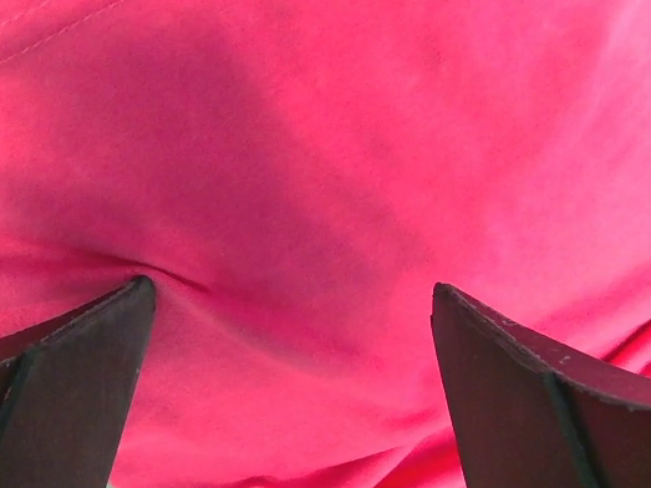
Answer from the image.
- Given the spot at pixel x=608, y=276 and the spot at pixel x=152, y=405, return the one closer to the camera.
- The spot at pixel x=152, y=405
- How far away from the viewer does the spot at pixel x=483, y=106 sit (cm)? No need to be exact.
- Roughly 16 cm
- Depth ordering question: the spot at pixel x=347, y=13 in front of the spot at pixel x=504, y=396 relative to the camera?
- No
